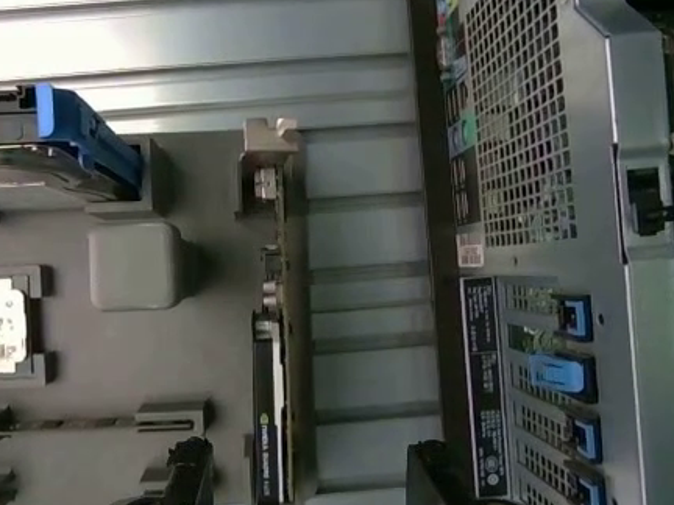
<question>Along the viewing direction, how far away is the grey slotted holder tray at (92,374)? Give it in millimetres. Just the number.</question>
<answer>326</answer>
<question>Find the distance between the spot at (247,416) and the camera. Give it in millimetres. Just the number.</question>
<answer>337</answer>
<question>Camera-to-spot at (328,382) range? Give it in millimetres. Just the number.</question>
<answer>347</answer>
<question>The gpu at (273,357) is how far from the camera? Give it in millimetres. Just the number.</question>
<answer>264</answer>
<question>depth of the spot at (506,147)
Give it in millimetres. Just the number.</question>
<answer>268</answer>
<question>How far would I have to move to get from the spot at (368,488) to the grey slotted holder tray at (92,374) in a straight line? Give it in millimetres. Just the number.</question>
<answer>168</answer>
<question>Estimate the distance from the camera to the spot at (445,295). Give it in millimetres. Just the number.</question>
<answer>339</answer>
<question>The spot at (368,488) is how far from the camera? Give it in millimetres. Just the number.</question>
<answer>348</answer>
